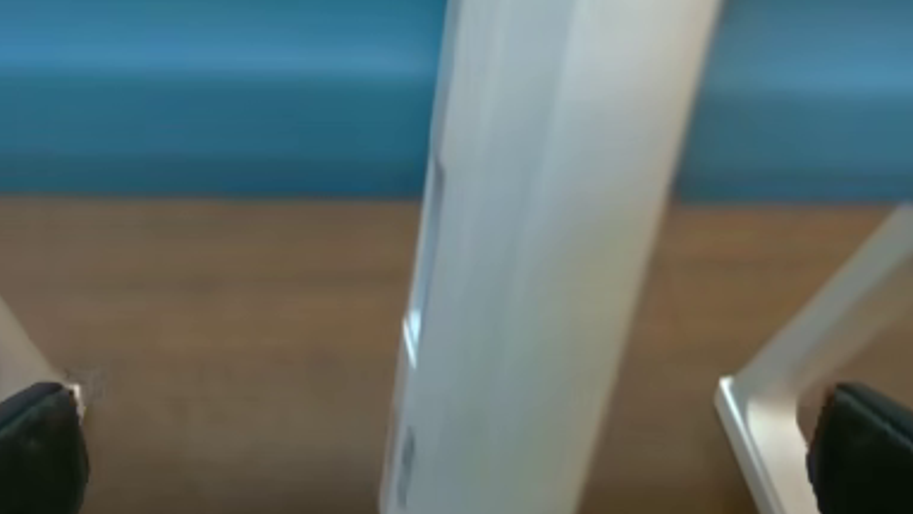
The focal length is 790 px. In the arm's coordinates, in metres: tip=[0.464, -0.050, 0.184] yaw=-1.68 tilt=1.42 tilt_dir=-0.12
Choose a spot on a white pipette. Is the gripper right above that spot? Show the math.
White pipette: at (572, 125)
Spot straight below the gripper: below the image
Offset right in the image ≈ 0.013 m
Offset up in the image ≈ 0.020 m
Image right, in the arm's axes = (cos(yaw), sin(yaw)) = (cos(-1.68), sin(-1.68)) = (-0.109, -0.994)
Image up, in the arm's axes = (-sin(yaw), cos(yaw)) = (0.994, -0.109)
Move = offset right · image right + offset up · image up = 0.013 · (-0.109, -0.994) + 0.020 · (0.994, -0.109) = (0.018, -0.015) m
Target = tip + move = (0.464, -0.050) + (0.018, -0.015) = (0.482, -0.065) m
Length of the move = √(0.018² + (-0.015)²) = 0.023 m
Lined up (within 0.02 m)? 0.023 ≥ 0.02, so no
